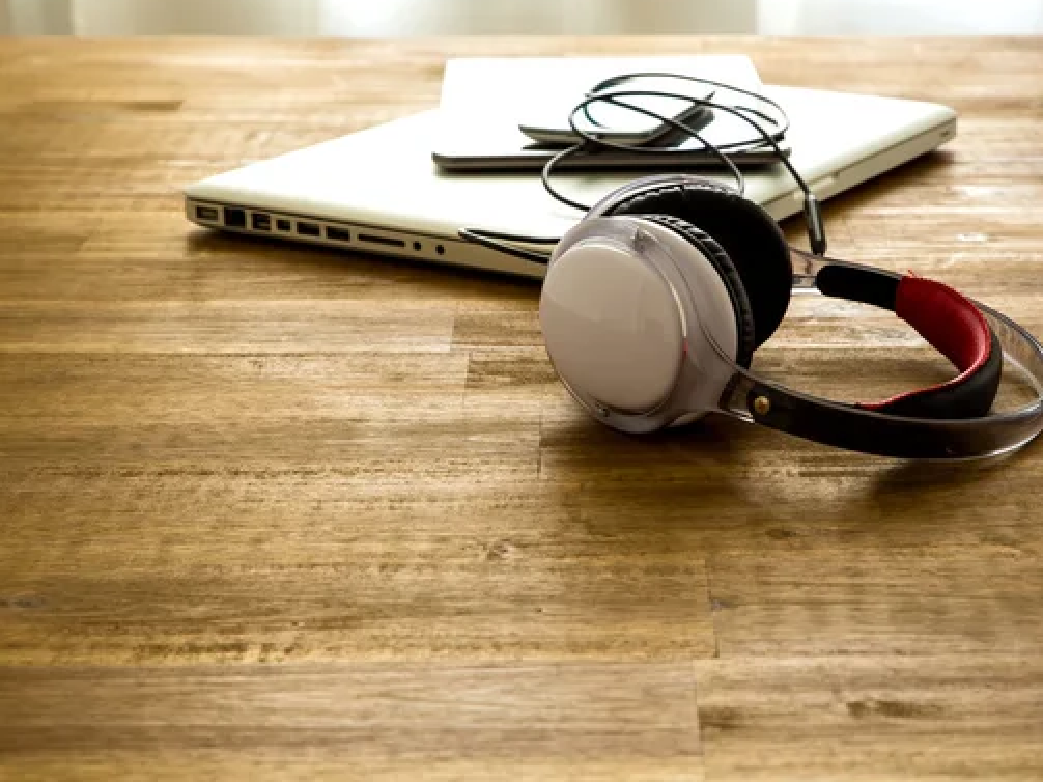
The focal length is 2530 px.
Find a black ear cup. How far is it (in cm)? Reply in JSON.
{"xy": [733, 237], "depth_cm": 107.9}
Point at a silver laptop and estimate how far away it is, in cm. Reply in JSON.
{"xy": [440, 202], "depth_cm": 124.6}
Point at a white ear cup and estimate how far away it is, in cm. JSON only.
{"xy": [631, 316], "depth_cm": 99.6}
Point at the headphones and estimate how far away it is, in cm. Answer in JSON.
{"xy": [726, 295], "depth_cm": 99.6}
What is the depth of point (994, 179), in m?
1.38
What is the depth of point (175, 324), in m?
1.15
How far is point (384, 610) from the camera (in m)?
0.90
